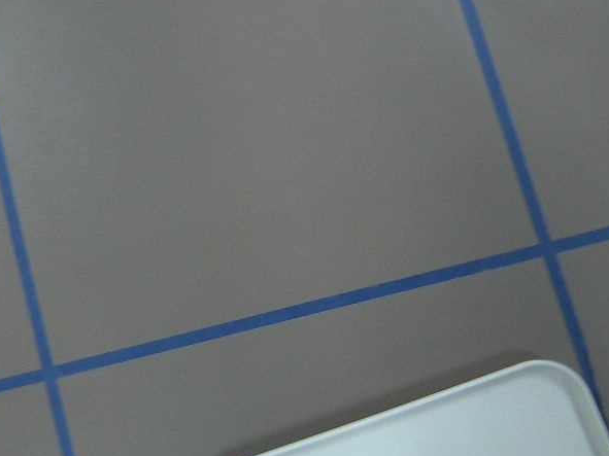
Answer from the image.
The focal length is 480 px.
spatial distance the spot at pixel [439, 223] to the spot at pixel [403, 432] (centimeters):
16.7
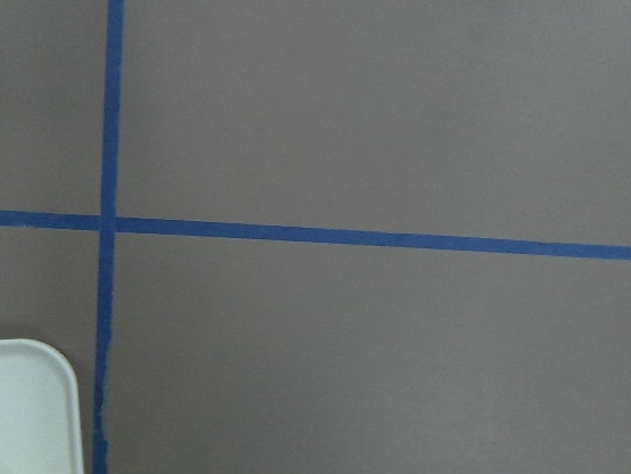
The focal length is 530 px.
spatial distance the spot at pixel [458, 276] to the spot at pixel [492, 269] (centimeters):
2.6
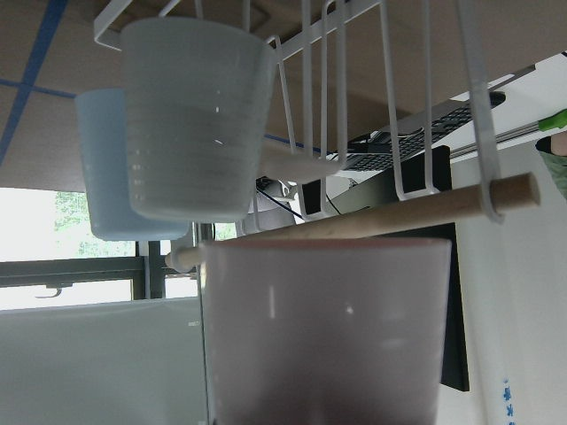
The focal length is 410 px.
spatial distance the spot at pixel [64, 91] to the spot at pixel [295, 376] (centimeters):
39.2
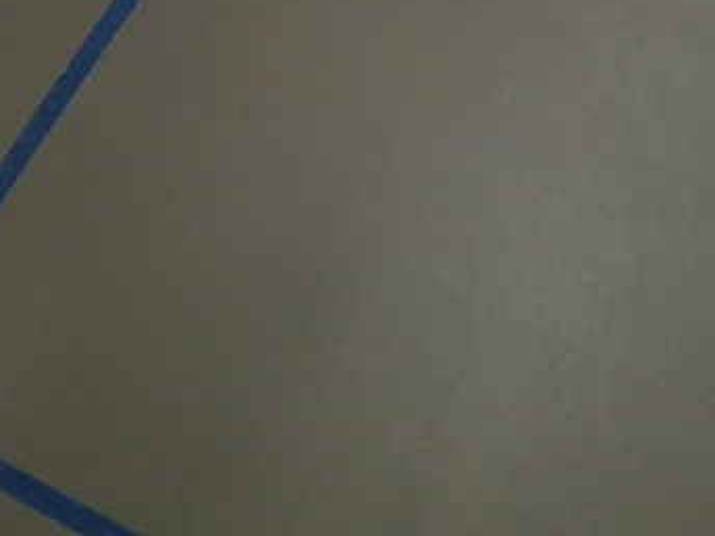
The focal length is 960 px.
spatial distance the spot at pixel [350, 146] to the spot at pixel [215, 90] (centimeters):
6.5
